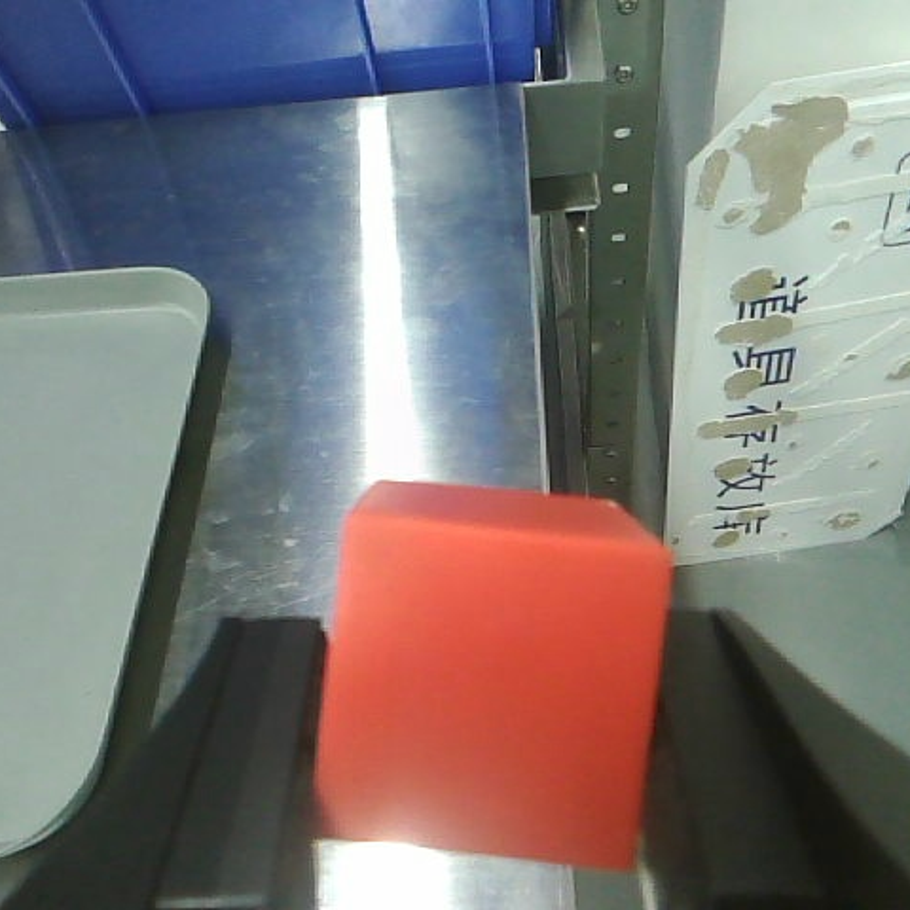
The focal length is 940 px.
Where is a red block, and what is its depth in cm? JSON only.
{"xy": [493, 664], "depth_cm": 9.4}
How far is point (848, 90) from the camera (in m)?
0.723
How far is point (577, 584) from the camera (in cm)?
9.3
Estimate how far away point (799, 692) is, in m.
0.092
